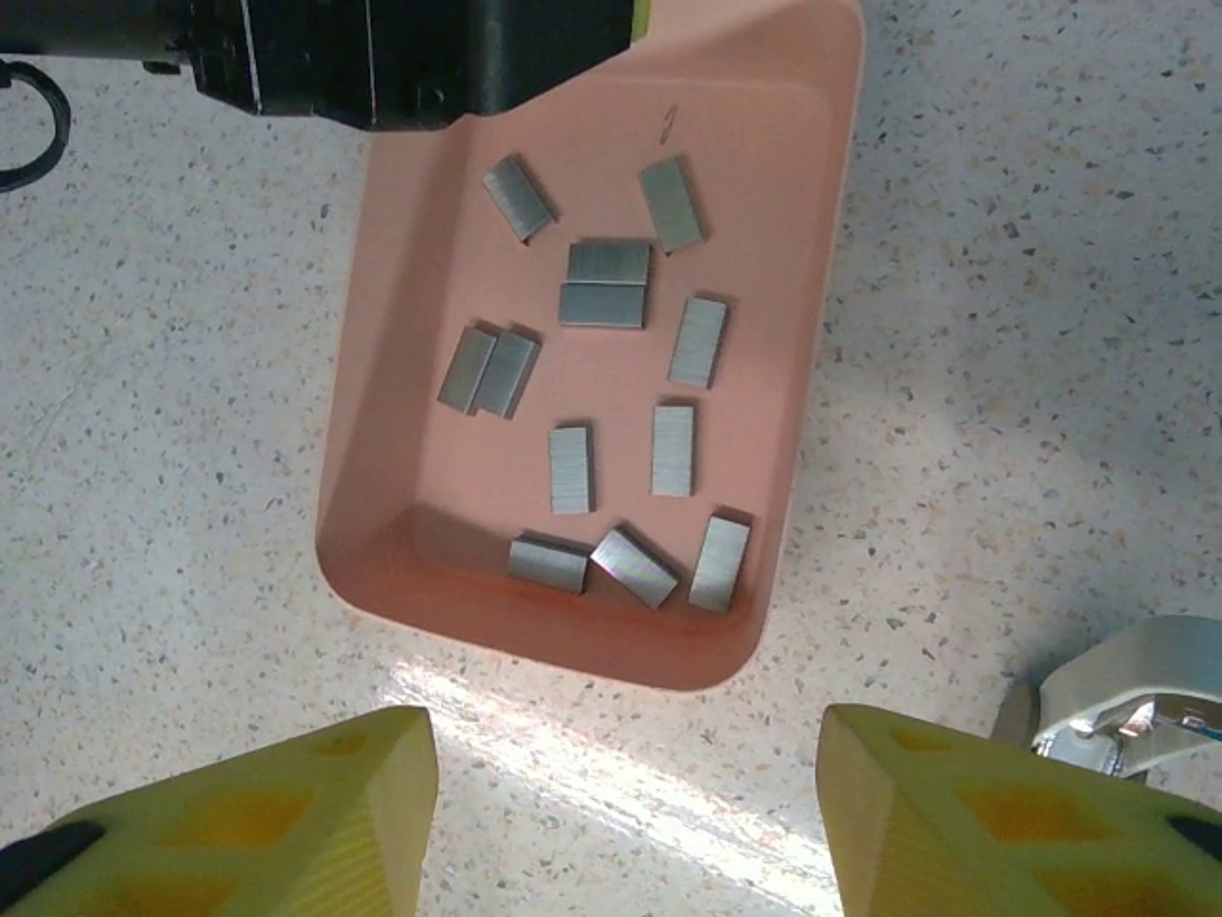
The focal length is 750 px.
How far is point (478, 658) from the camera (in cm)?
24.7
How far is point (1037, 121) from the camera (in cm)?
20.2
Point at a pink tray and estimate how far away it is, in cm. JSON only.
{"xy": [739, 86], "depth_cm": 22.2}
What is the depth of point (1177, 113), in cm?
19.3
